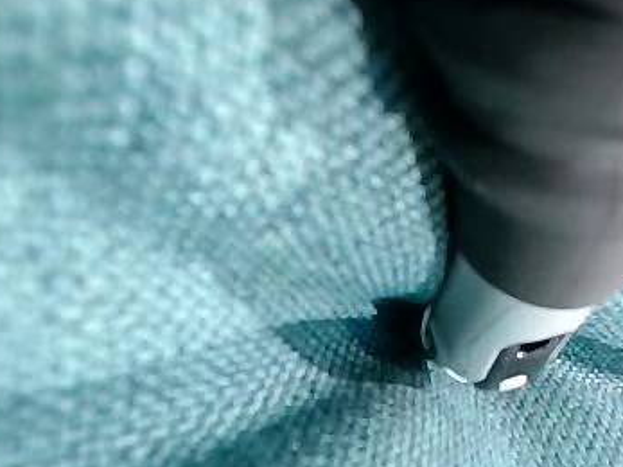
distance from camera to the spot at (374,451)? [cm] 8.2 centimetres.
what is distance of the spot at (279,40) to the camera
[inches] 2.6 inches.
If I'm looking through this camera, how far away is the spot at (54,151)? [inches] 2.8 inches.
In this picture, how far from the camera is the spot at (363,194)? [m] 0.076 metres.
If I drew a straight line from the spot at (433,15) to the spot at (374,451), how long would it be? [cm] 6.2 centimetres.
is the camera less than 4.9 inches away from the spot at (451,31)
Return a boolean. True
